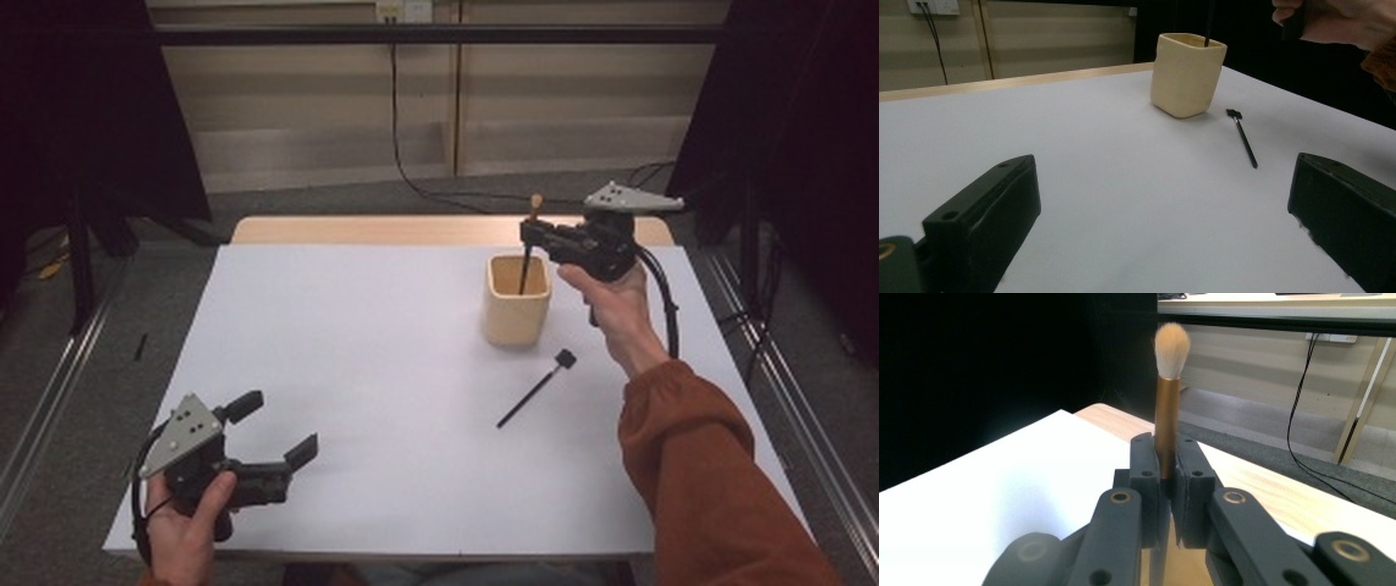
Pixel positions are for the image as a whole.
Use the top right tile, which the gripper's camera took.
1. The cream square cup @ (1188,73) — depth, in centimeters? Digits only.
37.1
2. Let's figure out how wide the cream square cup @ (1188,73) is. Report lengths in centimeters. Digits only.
9.9
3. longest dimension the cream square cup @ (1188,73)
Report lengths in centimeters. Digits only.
13.9
